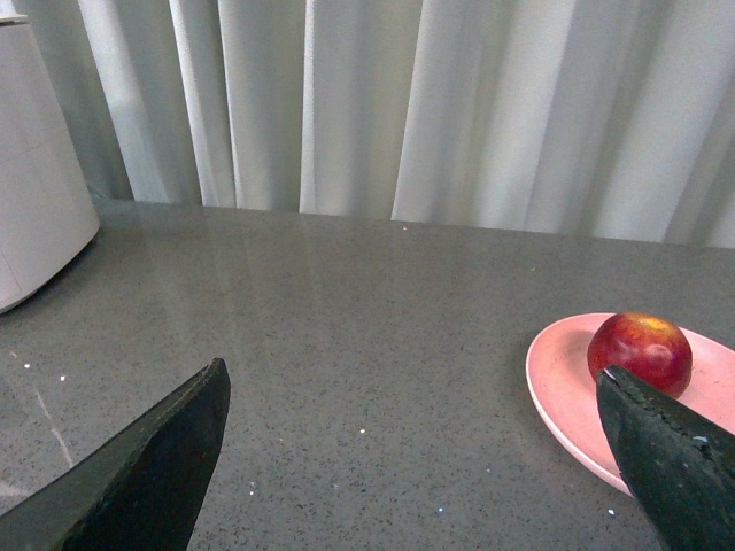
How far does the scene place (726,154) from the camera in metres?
0.62

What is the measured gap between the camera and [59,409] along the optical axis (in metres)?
0.41

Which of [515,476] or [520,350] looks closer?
[515,476]

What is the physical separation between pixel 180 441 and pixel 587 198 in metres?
0.74

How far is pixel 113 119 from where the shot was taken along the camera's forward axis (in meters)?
0.74

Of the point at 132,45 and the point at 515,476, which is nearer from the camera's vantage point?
the point at 515,476

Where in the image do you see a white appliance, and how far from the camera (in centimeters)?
(36, 218), 53.3 centimeters

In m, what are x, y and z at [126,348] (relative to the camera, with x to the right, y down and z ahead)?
(-0.252, 0.069, 0.479)

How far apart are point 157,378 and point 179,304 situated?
12.9cm

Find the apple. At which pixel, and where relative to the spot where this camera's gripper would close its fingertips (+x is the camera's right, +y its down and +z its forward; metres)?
(640,348), offset (0.221, 0.034, 0.280)

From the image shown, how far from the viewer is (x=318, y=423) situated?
1.292 ft

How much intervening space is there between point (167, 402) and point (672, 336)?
1.379 feet

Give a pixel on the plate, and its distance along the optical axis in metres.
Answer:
(562, 385), 0.427 metres

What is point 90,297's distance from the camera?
0.56m

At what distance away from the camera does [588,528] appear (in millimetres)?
313

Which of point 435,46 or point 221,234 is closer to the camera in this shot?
point 435,46

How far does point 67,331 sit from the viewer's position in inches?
19.84

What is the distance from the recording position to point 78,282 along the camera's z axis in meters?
0.59

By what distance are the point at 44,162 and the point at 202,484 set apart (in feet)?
1.99

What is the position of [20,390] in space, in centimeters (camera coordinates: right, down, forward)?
(-32.6, 10.2, 42.7)
